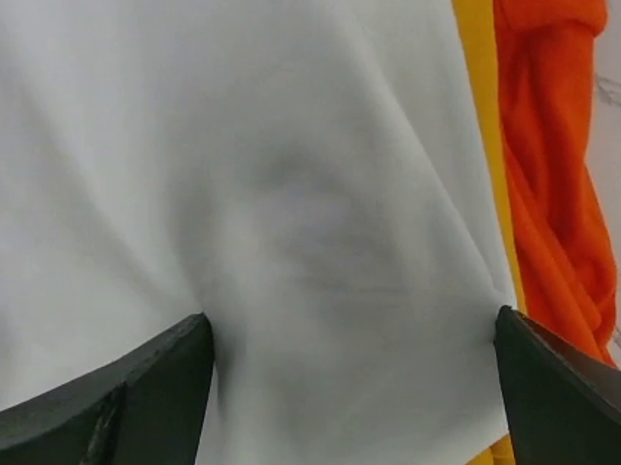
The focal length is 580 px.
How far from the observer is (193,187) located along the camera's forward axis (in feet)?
0.46

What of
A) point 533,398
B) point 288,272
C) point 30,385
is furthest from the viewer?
point 30,385

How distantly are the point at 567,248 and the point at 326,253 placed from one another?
0.09m

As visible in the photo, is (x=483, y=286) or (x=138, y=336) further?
(x=138, y=336)

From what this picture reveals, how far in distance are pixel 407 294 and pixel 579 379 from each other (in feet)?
0.16

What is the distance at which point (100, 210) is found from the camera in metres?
0.15

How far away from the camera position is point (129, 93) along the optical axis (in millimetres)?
139

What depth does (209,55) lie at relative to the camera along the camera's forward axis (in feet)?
0.44

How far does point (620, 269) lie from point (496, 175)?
0.10 metres

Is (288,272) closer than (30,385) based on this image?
Yes

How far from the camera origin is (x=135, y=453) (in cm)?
9.7

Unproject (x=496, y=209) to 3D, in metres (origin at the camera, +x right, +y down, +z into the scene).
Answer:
(0.044, -0.006, 0.133)

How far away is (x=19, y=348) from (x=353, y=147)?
10.2 centimetres

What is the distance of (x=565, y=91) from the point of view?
0.16 m

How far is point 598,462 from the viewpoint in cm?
8.1

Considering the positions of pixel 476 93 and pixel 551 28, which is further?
pixel 551 28

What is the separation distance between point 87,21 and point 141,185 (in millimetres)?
39

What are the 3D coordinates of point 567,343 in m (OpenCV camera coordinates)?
(0.052, 0.023, 0.112)

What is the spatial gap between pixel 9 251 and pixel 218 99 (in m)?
0.07

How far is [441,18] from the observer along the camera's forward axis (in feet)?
0.41

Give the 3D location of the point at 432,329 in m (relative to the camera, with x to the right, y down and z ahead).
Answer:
(0.029, 0.023, 0.135)

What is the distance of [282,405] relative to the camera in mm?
141

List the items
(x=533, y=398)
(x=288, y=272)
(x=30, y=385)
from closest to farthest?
(x=533, y=398), (x=288, y=272), (x=30, y=385)
